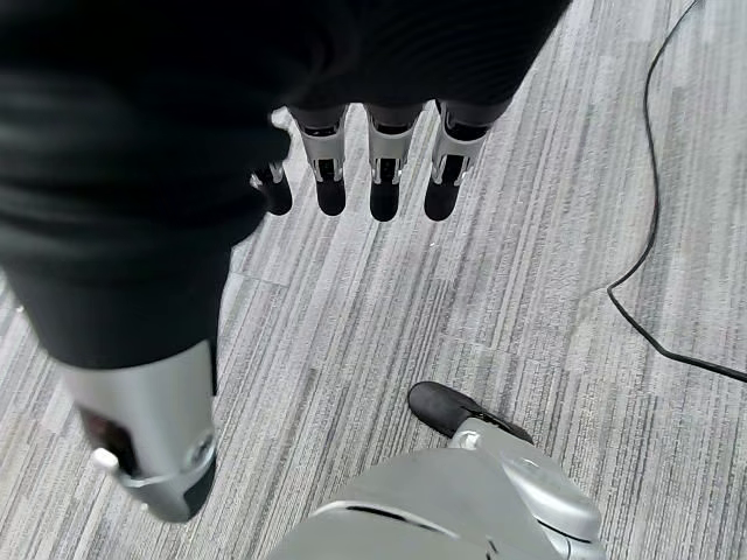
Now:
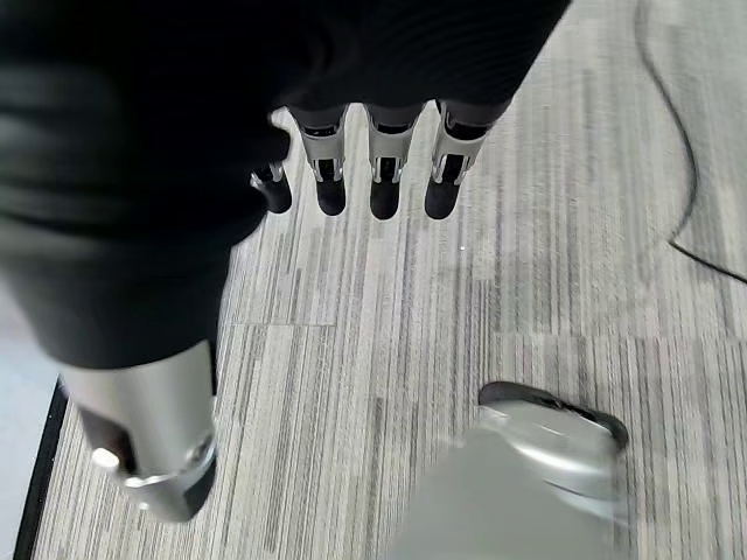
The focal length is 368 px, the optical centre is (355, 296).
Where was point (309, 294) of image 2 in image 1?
[268, 249]
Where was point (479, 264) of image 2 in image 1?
[443, 264]
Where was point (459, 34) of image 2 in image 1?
on the gripper
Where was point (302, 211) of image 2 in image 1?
hidden
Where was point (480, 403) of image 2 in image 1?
[409, 396]
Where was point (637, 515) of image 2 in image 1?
hidden
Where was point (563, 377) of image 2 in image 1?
[489, 389]
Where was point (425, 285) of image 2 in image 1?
[387, 270]
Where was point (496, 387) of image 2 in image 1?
[428, 387]
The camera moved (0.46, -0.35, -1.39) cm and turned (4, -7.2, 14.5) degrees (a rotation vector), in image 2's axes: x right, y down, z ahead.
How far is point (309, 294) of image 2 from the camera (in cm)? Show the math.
Match in image 1: (268, 249)
Lens distortion: small
With the camera's turn undone = (268, 249) rotated by (-4, 7.2, -14.5) degrees = (310, 292)
Disparity in y = 292 - 294 = -2 px, too small to triangulate
Estimated depth ≈ 77.8 cm
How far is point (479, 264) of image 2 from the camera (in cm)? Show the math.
Match in image 1: (443, 264)
Lens distortion: small
With the camera's turn undone = (443, 264) rotated by (-4, 7.2, -14.5) degrees = (484, 261)
Disparity in x = 484 - 479 = 5 px, too small to triangulate
Estimated depth ≈ 61.1 cm
